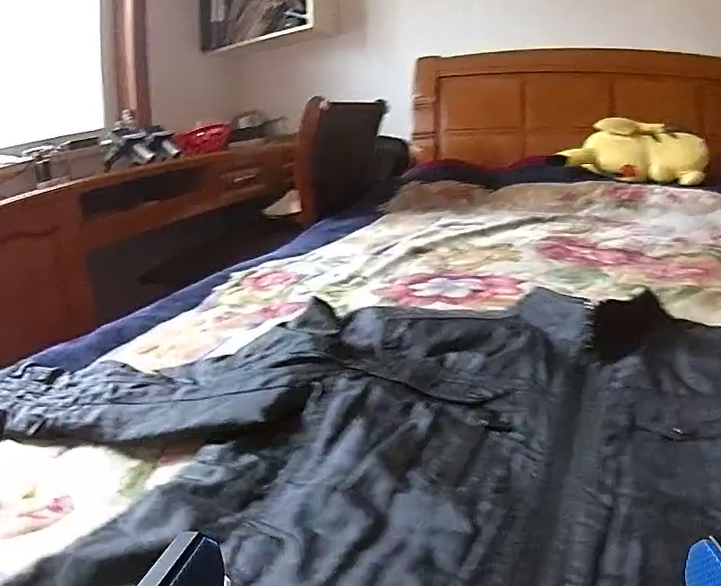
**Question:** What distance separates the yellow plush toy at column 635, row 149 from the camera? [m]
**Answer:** About 1.525 meters.

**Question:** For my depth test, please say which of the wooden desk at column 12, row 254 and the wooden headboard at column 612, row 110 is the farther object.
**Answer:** The wooden headboard.

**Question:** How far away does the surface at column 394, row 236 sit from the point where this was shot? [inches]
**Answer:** About 42.1 inches.

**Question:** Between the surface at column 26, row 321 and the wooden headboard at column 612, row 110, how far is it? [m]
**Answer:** About 1.825 meters.

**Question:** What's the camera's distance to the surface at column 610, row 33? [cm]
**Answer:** About 172.6 centimeters.

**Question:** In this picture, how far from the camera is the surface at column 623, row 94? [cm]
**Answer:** About 170.0 centimeters.

